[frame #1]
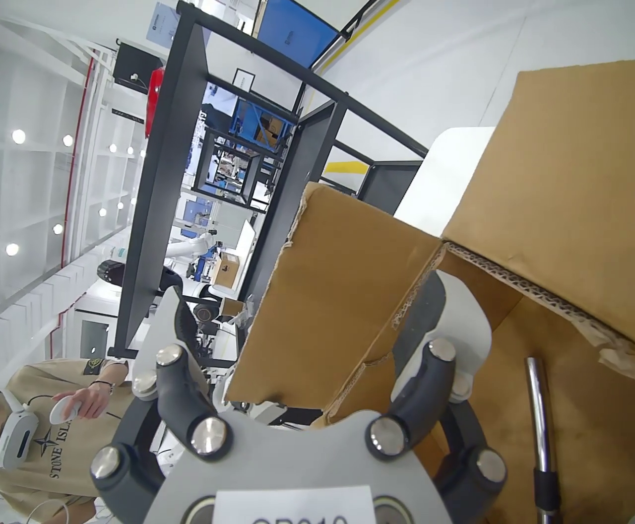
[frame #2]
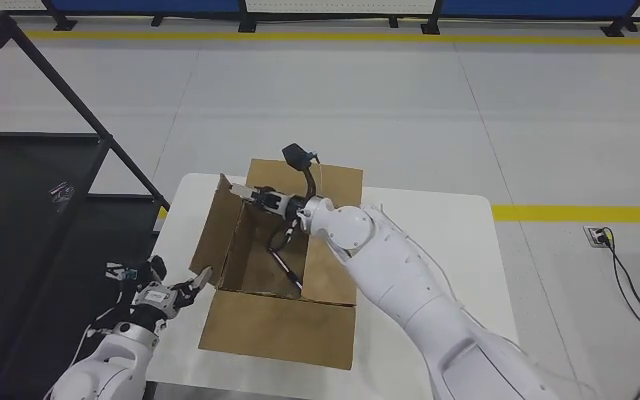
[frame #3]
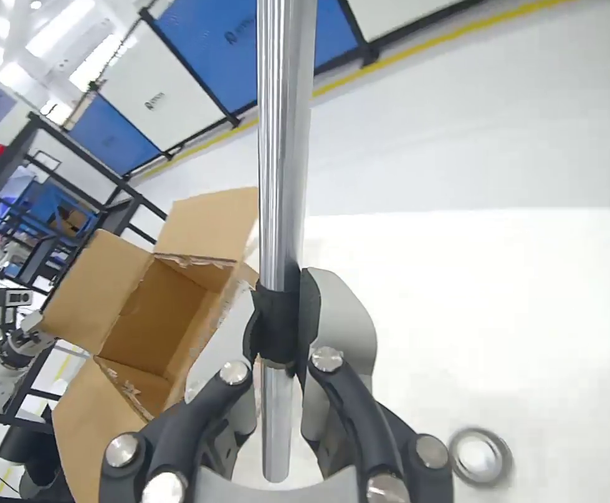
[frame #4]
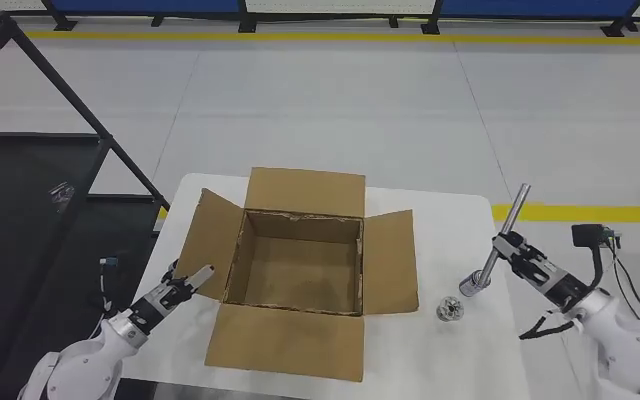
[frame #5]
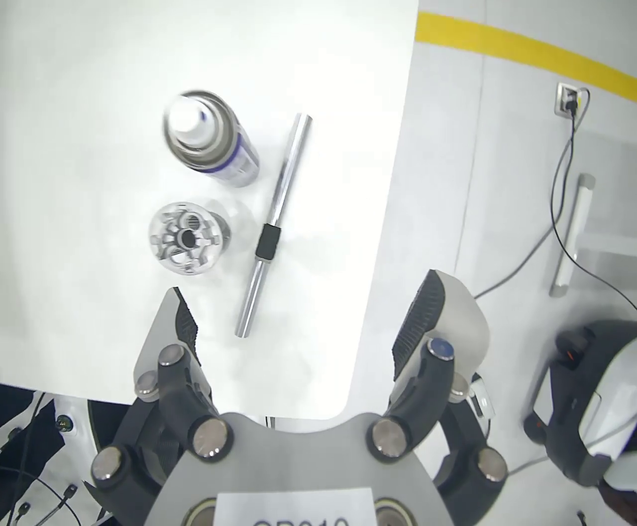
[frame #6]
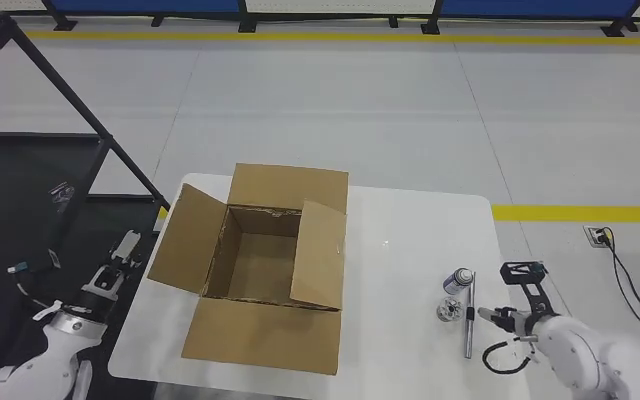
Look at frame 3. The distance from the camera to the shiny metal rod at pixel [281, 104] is 0.09 m.
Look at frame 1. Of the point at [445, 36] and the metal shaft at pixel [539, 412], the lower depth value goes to the metal shaft at pixel [539, 412].
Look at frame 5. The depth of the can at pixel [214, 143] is 0.13 m.
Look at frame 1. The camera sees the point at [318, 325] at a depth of 0.24 m.
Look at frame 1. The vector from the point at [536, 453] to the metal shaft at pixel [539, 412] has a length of 0.04 m.
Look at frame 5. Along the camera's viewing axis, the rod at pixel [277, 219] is 0.24 m out.
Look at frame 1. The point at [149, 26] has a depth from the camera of 2.77 m.
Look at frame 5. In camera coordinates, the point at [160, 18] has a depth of 0.19 m.
